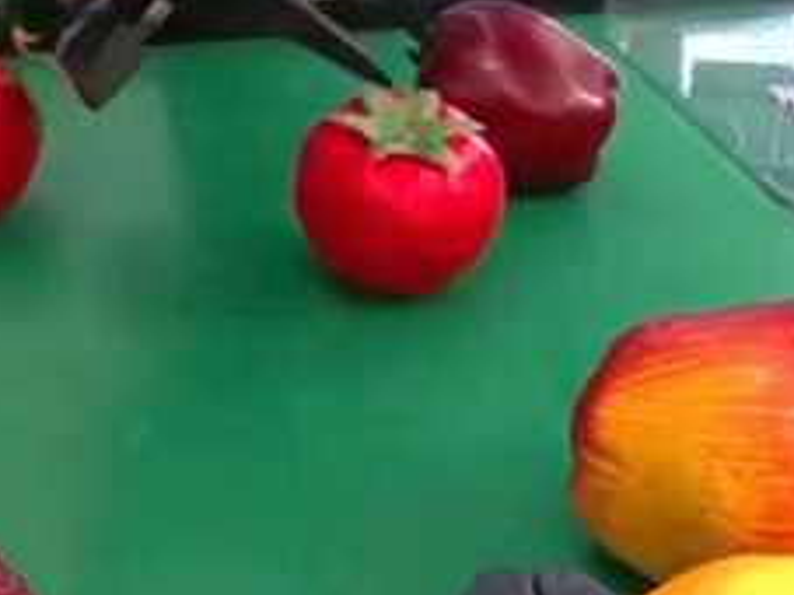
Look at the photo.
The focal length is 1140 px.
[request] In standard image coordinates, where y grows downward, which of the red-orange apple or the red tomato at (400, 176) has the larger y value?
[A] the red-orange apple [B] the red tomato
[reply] A
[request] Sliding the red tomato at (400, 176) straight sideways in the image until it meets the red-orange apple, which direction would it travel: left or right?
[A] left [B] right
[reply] B
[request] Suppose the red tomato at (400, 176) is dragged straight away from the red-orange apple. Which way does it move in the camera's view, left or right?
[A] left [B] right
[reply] A
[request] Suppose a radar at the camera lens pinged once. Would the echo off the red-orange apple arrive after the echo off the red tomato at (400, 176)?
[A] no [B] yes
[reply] A
